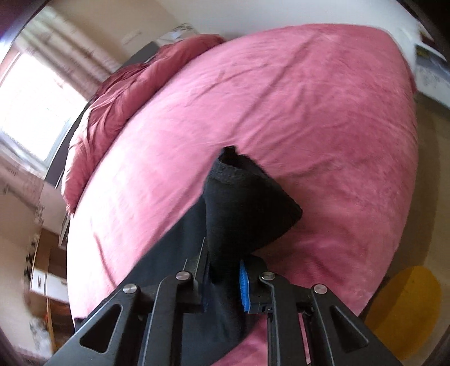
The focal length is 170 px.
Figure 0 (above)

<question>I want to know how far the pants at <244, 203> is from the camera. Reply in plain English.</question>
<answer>The pants at <244, 203> appear at a camera distance of 0.098 metres.</answer>
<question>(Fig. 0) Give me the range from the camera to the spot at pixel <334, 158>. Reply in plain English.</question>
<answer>The distance between the lens and the spot at pixel <334, 158> is 0.216 metres.</answer>
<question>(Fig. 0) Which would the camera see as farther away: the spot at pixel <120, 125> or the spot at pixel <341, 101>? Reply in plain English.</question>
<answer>Given the spot at pixel <120, 125> and the spot at pixel <341, 101>, the farther one from the lens is the spot at pixel <120, 125>.</answer>
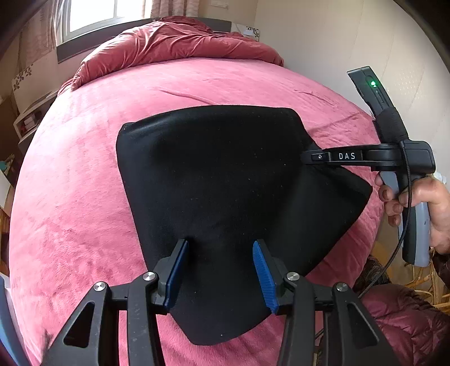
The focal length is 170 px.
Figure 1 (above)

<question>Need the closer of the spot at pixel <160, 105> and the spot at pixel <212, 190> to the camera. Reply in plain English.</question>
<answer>Between the spot at pixel <212, 190> and the spot at pixel <160, 105>, the nearer to the camera turns out to be the spot at pixel <212, 190>.</answer>
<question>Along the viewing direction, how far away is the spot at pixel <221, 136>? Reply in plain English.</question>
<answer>The z-distance from the camera to the spot at pixel <221, 136> is 0.184 metres.</answer>
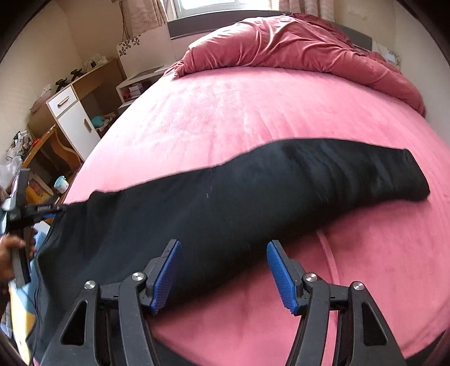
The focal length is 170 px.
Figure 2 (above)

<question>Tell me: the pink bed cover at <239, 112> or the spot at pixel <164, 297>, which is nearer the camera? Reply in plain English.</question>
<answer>The pink bed cover at <239, 112> and the spot at pixel <164, 297> differ in depth, and the closer of them is the spot at pixel <164, 297>.</answer>
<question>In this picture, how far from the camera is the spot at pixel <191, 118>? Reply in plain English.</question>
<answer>From where the picture was taken, the spot at pixel <191, 118> is about 0.364 metres away.</answer>
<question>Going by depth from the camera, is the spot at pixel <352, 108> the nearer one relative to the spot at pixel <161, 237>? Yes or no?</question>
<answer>No.</answer>
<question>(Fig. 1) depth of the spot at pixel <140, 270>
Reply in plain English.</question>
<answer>The distance between the lens and the spot at pixel <140, 270> is 0.160 metres.</answer>
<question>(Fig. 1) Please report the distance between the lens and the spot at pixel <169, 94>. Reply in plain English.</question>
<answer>Relative to the camera, the spot at pixel <169, 94> sits at a depth of 0.392 metres.</answer>
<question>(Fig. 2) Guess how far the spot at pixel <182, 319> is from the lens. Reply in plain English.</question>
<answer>The camera sees the spot at pixel <182, 319> at a depth of 0.138 metres.</answer>
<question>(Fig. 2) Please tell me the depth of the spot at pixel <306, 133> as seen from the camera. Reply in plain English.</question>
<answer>Judging by eye, the spot at pixel <306, 133> is 0.283 metres from the camera.</answer>
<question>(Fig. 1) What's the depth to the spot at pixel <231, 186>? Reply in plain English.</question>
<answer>The spot at pixel <231, 186> has a depth from the camera of 0.166 metres.</answer>
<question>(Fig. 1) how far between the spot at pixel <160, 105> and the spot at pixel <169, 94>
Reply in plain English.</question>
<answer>Taking depth into account, the spot at pixel <160, 105> and the spot at pixel <169, 94> are 0.070 metres apart.</answer>
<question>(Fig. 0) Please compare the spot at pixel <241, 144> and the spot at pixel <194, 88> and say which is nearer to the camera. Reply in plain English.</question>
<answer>Of the two, the spot at pixel <241, 144> and the spot at pixel <194, 88>, the one nearest the camera is the spot at pixel <241, 144>.</answer>
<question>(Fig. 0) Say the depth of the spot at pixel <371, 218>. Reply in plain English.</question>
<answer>The z-distance from the camera to the spot at pixel <371, 218> is 0.159 metres.</answer>
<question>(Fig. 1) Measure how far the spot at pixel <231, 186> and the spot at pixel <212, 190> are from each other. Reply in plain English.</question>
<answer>The Euclidean distance from the spot at pixel <231, 186> to the spot at pixel <212, 190> measures 0.019 metres.</answer>
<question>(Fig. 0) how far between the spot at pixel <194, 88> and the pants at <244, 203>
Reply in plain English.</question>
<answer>The straight-line distance between the spot at pixel <194, 88> and the pants at <244, 203> is 0.670 metres.</answer>
